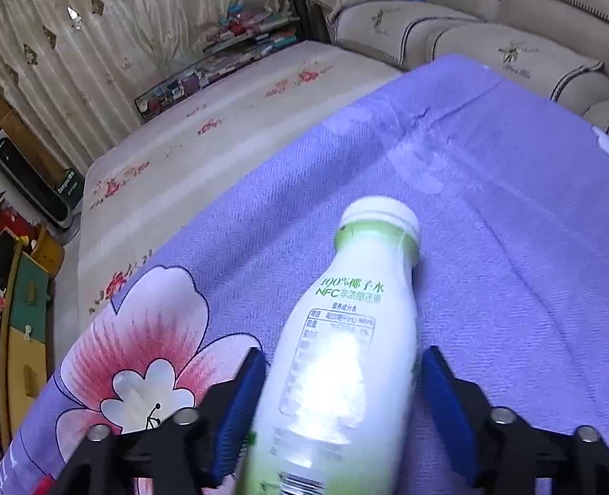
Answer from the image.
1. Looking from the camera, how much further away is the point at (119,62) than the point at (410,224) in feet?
5.3 ft.
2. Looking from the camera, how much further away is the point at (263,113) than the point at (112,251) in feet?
0.8 ft.
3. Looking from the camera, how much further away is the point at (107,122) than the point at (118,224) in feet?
2.2 ft.
